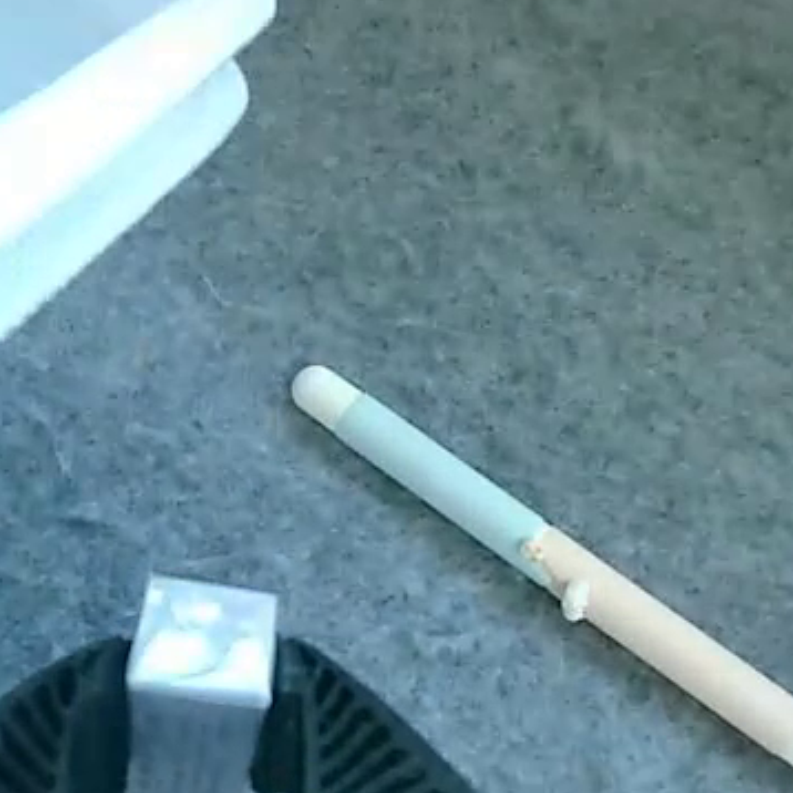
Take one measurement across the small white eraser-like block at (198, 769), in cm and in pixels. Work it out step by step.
Actual span ≈ 1.5 cm
Endpoints: (130, 758), (248, 777)
Span in pixels = √((248 - 130)² + (777 - 758)²) = 120 px
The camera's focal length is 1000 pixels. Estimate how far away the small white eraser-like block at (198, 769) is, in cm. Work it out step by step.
Depth = focal length · actual span / span in pixels = 1000 · 1.5 / 120 = 12.5 cm
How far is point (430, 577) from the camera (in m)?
0.22
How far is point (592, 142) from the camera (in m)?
0.29
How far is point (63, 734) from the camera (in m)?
0.11
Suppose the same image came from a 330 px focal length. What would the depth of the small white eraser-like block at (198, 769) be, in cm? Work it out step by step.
Depth = focal length · actual span / span in pixels = 330 · 1.5 / 120 = 4.1 cm
